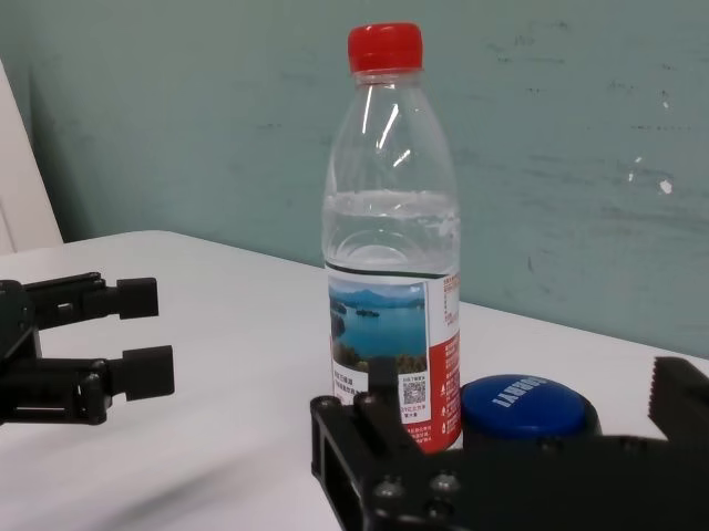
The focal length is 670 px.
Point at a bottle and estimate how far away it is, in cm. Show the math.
Pixel: (390, 204)
Edges: (322, 237), (459, 237)
Size in pixels = 459 - 322 = 137 px
True size: about 6.1 cm
Distance = focal length * true size / size in pixels = 670 * 6.1 / 137 = 29.8 cm
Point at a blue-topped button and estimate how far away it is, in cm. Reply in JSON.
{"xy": [507, 406], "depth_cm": 35.5}
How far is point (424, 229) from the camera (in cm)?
28.6
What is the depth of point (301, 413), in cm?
43.8
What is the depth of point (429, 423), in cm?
30.3
